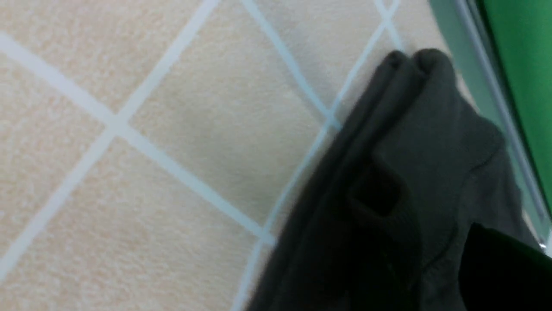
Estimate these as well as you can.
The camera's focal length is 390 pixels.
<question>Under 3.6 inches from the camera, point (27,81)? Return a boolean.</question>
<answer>True</answer>
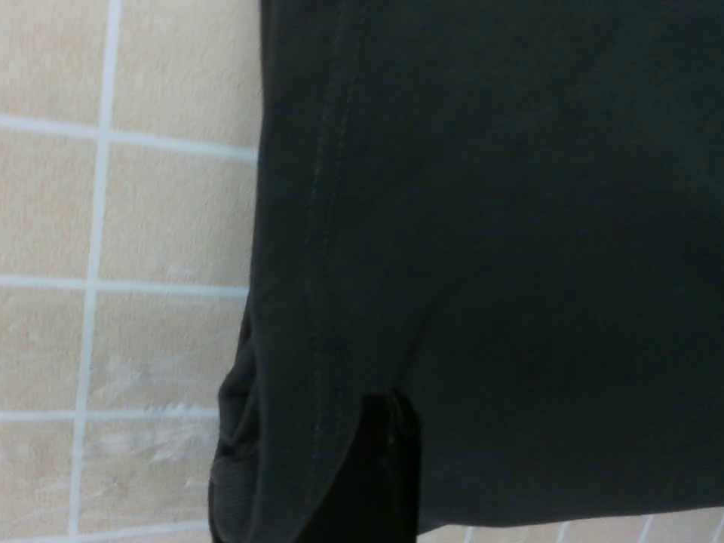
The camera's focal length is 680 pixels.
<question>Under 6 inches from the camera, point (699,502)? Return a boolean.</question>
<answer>False</answer>
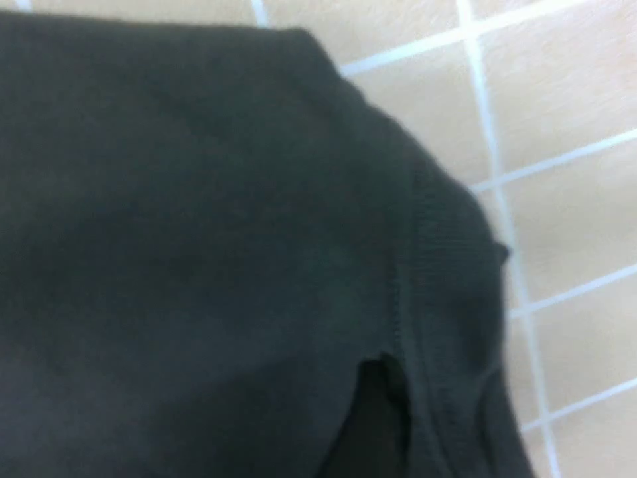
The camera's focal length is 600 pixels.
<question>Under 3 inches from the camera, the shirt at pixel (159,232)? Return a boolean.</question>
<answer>False</answer>
